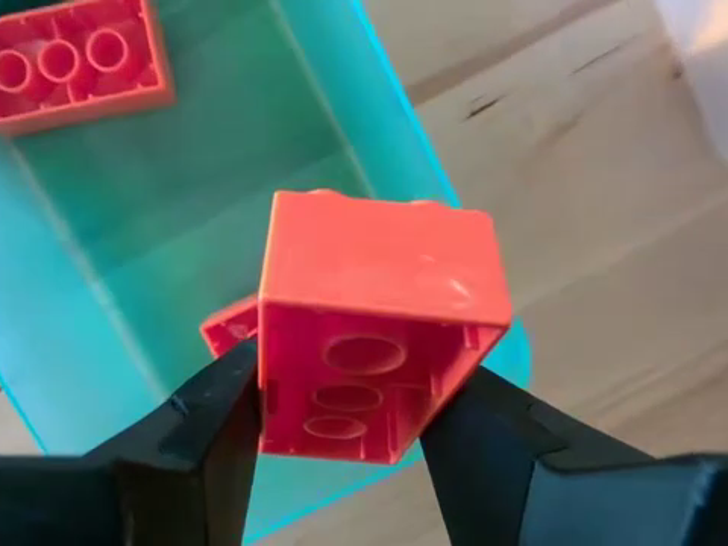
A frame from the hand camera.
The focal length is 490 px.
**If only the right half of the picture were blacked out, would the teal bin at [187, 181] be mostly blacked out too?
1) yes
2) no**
2

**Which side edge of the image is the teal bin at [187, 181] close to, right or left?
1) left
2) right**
1

